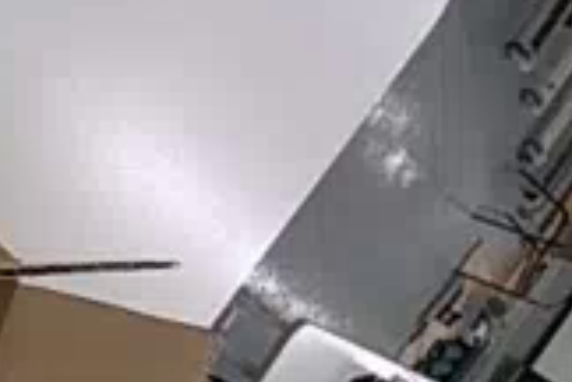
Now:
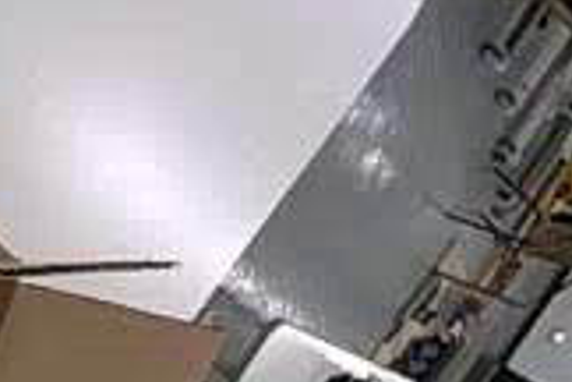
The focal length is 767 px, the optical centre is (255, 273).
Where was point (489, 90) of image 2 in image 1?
[514, 89]
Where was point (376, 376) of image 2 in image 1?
[400, 377]
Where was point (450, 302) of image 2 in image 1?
[474, 303]
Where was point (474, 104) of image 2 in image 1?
[500, 103]
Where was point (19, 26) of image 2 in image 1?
[43, 19]
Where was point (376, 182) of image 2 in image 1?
[399, 182]
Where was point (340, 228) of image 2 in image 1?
[364, 228]
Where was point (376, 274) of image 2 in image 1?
[399, 275]
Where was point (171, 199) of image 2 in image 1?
[194, 196]
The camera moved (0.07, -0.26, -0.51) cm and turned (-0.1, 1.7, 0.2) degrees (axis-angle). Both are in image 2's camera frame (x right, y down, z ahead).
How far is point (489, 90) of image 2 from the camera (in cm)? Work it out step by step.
Match in image 1: (514, 89)
Lens distortion: small
With the camera's turn undone = (514, 89) rotated by (0.1, -1.7, -0.2) degrees = (488, 88)
Disparity in y = 88 - 90 = -2 px, too small to triangulate
Estimated depth ≈ 362.7 cm
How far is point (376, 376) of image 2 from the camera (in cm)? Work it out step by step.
Match in image 1: (400, 377)
Lens distortion: small
With the camera's turn undone = (400, 377) rotated by (0.1, -1.7, -0.2) degrees = (377, 375)
Disparity in x = 377 - 376 = 1 px, too small to triangulate
Estimated depth ≈ 159.5 cm
